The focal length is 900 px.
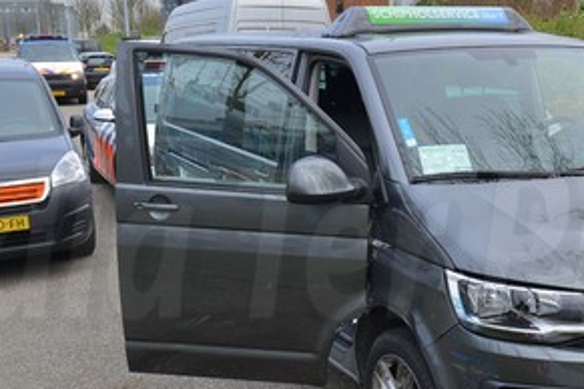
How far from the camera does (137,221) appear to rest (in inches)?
173

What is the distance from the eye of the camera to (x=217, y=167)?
178 inches

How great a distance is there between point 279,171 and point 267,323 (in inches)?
29.0

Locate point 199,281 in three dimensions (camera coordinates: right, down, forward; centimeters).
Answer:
(-44, 42, 433)

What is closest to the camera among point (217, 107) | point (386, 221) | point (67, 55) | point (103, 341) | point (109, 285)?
point (386, 221)

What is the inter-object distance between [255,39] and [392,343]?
206 cm

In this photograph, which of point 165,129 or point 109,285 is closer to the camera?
point 165,129

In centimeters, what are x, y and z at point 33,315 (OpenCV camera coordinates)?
(-196, 93, 700)

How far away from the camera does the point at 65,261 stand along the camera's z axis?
28.5 feet

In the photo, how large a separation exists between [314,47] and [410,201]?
4.28 ft

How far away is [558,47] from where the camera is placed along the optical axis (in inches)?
193

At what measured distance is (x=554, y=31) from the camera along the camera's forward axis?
17677 millimetres

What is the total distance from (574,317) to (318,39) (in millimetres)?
2242

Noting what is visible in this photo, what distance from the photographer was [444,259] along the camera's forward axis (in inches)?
139

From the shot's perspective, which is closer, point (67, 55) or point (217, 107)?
point (217, 107)

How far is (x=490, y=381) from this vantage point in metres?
3.35

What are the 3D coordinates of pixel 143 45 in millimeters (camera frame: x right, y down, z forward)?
(-752, -761, 4743)

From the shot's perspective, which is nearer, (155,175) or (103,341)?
(155,175)

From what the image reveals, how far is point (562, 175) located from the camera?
4012mm

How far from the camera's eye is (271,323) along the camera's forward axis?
4209 mm

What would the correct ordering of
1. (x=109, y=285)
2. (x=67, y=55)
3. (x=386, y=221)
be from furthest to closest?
1. (x=67, y=55)
2. (x=109, y=285)
3. (x=386, y=221)

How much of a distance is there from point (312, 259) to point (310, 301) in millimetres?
201

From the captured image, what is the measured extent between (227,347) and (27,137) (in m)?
4.99
